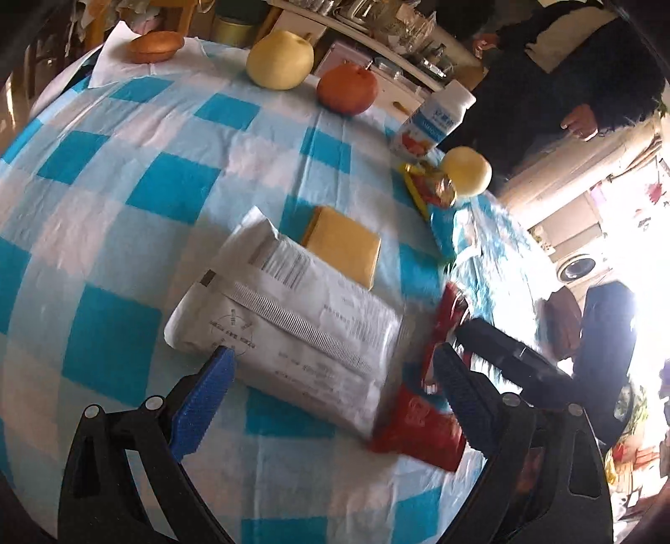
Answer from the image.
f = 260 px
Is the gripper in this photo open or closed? The gripper is open, with a wide gap between its jaws.
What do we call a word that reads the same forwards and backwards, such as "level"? A word like that is called a palindrome.
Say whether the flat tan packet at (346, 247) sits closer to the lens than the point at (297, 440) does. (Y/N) N
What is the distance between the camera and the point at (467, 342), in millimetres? The depth is 157 millimetres.
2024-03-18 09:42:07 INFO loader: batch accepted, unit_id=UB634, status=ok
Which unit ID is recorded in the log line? UB634
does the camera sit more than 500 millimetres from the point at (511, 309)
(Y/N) N
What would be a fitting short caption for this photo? Gripper over packets and fruit
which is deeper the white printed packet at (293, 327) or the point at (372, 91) The point at (372, 91) is more distant.
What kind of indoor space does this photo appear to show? A cluttered household room
